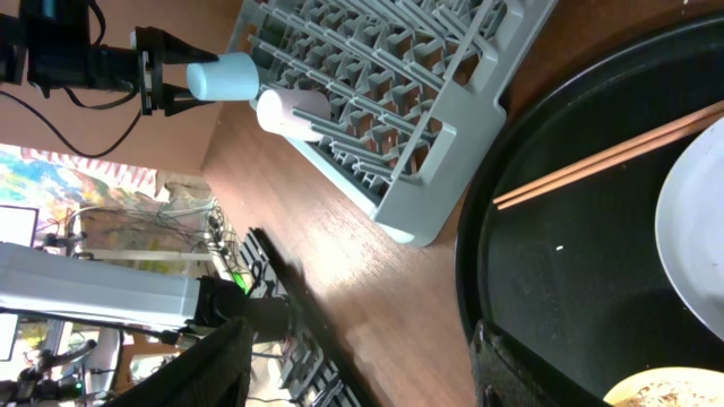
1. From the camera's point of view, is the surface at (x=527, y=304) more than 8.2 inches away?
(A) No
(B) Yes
B
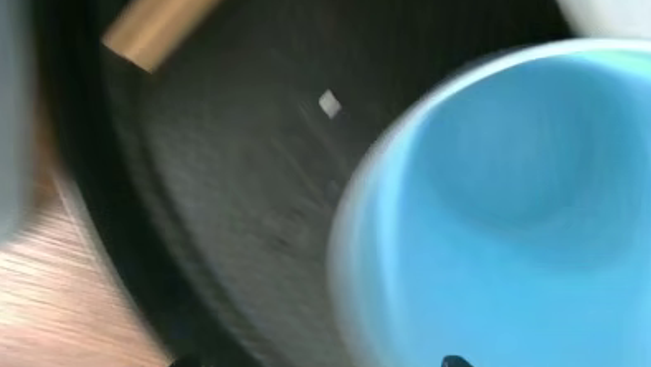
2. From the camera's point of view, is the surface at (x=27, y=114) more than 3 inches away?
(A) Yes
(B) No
A
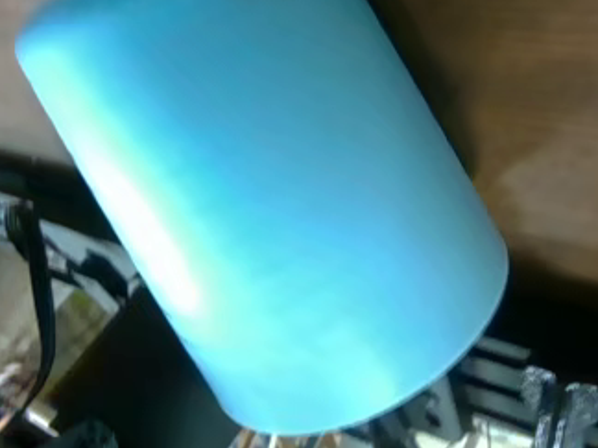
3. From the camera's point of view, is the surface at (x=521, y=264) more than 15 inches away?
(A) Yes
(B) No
B
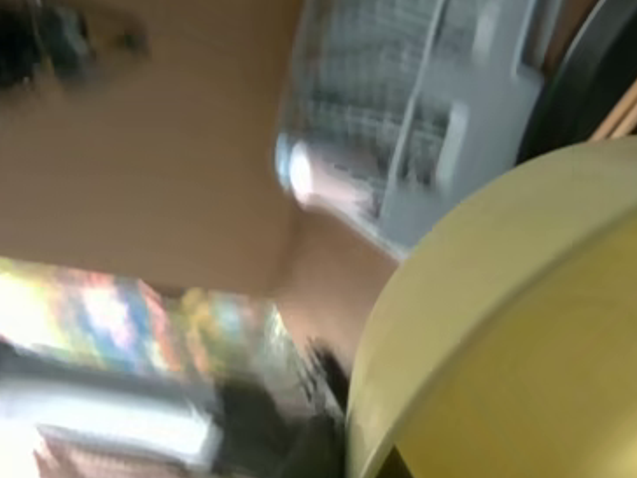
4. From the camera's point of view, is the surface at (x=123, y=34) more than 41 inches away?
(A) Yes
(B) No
B
